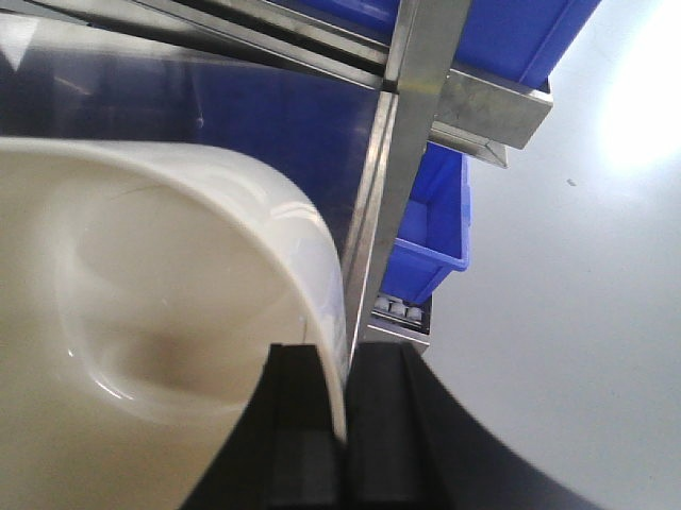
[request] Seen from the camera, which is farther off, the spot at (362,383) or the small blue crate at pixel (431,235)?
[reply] The small blue crate at pixel (431,235).
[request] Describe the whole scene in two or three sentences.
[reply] A large, smooth, cream-white curved object fills the left foreground, with dark gripper parts at the bottom of the view. Behind it is a silver metal frame with blue containers. A plain grey floor with a bright patch of reflected light lies to the right.
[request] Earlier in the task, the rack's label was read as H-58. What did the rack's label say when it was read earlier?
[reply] The rack's label said H-58.
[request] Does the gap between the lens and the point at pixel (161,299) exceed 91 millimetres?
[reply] Yes
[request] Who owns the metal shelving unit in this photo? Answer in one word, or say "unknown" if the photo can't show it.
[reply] Unknown
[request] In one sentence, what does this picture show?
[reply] It shows a close-up of a shiny cream-white curved object and a dark gripper in front of a metal rack with blue containers.
